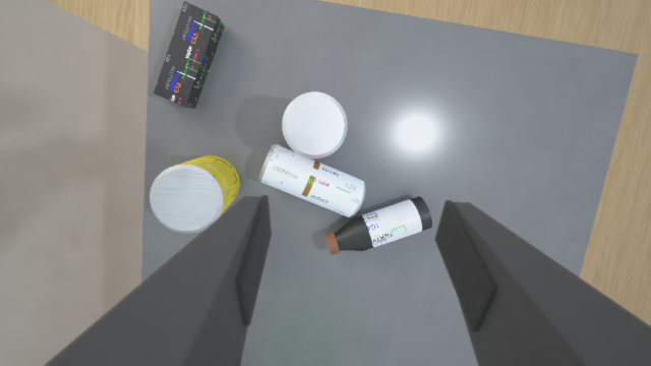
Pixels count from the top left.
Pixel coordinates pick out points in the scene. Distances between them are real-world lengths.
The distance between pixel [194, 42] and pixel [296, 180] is 20 cm.
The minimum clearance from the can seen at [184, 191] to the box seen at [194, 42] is 6 cm.
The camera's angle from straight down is 11 degrees.
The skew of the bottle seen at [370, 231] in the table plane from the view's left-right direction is 18 degrees.
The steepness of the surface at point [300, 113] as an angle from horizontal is 0 degrees.
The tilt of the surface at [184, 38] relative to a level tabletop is 0 degrees.
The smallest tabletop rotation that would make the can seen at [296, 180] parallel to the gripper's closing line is 22 degrees.
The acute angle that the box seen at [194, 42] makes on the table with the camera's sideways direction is 67 degrees.
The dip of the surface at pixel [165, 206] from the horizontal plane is 0 degrees.
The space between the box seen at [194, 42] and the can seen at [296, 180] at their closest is 11 cm.
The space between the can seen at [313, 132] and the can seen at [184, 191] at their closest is 8 cm.
